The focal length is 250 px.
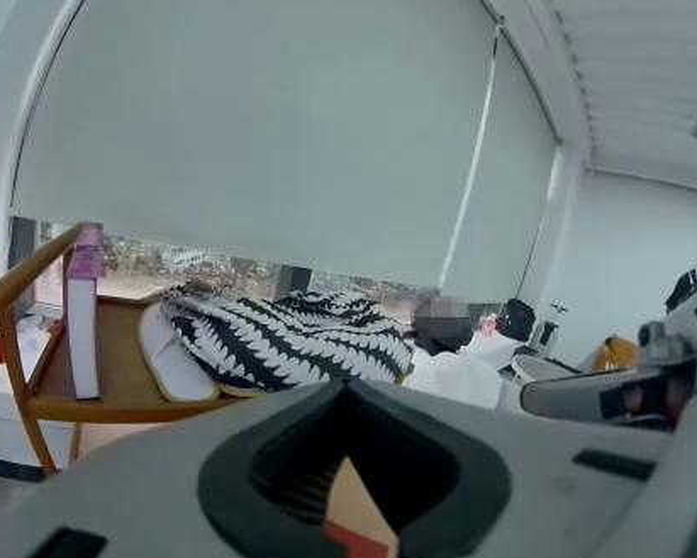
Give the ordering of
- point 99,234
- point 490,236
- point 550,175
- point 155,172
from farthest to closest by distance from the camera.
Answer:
point 550,175 > point 490,236 > point 155,172 > point 99,234

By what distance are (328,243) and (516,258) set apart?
204.3cm

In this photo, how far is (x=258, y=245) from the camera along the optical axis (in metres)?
0.756

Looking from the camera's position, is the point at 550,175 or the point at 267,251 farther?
the point at 550,175

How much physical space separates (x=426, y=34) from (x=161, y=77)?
1082 mm

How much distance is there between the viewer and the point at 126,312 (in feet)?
1.272

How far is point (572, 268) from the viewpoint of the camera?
2735 millimetres

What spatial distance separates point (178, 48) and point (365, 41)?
2.077 ft

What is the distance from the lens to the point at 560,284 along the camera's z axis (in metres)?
2.838

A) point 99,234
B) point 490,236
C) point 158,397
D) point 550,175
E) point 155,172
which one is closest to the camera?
point 158,397

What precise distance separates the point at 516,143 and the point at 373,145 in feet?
4.640

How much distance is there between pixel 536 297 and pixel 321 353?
2.869 meters

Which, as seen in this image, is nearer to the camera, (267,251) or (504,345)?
(267,251)

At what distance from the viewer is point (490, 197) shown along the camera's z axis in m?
1.497

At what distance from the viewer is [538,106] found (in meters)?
1.672

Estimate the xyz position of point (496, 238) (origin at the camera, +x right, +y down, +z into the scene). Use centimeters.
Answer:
(107.3, -28.0, 170.8)

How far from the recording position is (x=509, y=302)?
2.317 m

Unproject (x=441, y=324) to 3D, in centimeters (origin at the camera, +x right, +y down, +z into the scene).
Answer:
(52.5, 26.3, 140.6)

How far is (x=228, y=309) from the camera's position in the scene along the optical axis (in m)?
0.402

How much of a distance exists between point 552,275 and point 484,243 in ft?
5.183

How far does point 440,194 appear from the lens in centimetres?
117.4

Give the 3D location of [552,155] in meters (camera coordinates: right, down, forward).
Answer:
(2.191, -1.270, 2.143)

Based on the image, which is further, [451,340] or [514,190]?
[514,190]
